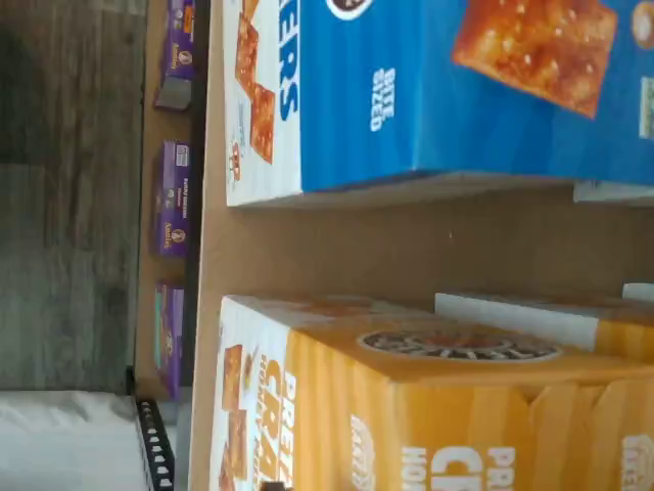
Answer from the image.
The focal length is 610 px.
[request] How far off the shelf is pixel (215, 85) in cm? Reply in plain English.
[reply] Its height is 0.0 cm.
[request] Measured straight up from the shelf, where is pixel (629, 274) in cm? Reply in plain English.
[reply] Its height is 0.0 cm.
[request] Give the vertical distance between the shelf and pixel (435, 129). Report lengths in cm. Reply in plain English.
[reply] Its height is 21.2 cm.
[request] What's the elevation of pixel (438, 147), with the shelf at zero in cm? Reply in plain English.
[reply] It's 21.3 cm up.
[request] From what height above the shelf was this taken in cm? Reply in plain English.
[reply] The camera is at 32.2 cm.
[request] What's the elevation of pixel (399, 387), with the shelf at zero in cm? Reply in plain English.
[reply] It's 21.3 cm up.
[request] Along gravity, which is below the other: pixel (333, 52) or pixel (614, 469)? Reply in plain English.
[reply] Pixel (333, 52) is lower.
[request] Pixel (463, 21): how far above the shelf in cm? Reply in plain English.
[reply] It's 21.5 cm up.
